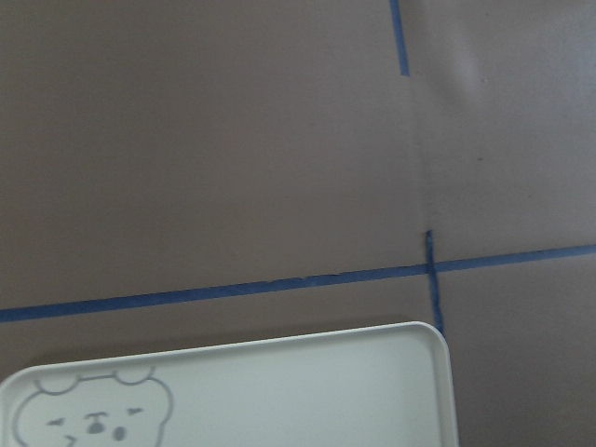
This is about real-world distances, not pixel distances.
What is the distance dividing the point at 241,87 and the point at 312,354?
10.31 inches

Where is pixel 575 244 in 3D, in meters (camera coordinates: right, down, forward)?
(0.304, 0.020, 0.474)

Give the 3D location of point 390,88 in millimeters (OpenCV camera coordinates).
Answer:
(97, -145, 457)

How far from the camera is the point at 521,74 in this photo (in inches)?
19.59

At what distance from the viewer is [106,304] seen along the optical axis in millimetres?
362

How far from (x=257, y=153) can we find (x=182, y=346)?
0.188 m

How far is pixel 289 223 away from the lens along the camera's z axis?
40.8cm

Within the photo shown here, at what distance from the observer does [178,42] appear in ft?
1.365

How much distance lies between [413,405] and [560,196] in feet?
0.930

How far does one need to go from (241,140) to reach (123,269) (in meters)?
0.158

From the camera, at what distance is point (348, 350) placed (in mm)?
398

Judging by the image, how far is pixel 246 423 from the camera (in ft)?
1.209

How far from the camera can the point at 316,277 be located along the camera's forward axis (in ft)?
1.329

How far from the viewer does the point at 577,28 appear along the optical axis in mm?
528

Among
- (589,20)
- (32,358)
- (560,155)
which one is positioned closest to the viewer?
(32,358)

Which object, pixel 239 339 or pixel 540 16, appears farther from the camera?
pixel 540 16

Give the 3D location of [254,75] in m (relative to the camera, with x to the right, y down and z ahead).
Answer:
(-0.043, -0.148, 0.427)

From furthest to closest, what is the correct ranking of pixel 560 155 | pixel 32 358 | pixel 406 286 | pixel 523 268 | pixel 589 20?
1. pixel 589 20
2. pixel 560 155
3. pixel 523 268
4. pixel 406 286
5. pixel 32 358

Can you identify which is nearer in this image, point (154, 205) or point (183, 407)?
point (183, 407)

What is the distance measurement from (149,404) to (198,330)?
70mm

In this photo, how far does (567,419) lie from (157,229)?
44.5 centimetres

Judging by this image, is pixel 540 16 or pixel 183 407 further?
pixel 540 16

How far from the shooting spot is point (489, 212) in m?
0.457
